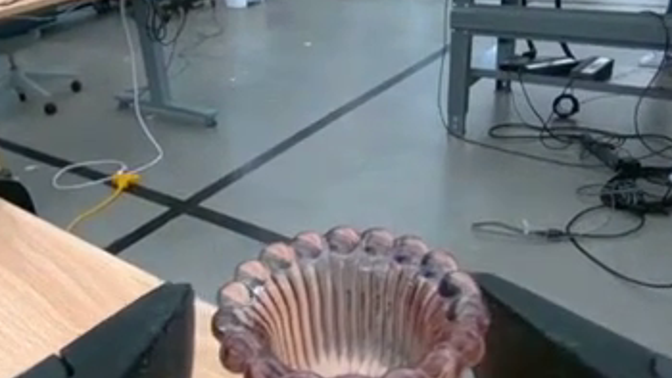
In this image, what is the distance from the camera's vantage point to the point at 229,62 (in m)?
3.791

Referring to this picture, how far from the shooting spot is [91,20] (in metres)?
4.896

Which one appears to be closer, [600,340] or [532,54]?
[600,340]

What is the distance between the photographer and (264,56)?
3.868 meters

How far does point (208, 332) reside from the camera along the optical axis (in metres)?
0.223

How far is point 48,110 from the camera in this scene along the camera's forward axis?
10.520ft

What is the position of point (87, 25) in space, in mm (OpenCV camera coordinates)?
(-2025, -1328, 4816)

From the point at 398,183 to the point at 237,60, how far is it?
183.7cm

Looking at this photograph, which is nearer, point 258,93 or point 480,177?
point 480,177

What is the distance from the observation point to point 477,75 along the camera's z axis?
8.751 ft

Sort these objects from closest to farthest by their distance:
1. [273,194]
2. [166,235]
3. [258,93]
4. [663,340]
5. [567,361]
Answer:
[567,361]
[663,340]
[166,235]
[273,194]
[258,93]

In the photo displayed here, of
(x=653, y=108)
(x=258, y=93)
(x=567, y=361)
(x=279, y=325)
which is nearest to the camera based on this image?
(x=567, y=361)

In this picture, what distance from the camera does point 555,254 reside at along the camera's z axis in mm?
1950

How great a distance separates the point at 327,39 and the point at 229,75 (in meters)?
0.812

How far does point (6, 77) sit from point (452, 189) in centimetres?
257.1

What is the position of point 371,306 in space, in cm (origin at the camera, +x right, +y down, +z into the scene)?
(0.5, 1.9, 10.2)

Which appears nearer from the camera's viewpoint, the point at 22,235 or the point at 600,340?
the point at 600,340

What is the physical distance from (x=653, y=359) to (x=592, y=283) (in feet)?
6.217

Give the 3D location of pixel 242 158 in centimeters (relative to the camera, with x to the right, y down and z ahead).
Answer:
(-40.6, -13.1, 262.3)

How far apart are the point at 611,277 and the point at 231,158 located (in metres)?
1.513

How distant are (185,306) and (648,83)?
2.677 metres

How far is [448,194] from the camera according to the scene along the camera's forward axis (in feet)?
7.561

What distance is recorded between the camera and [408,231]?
82.70 inches
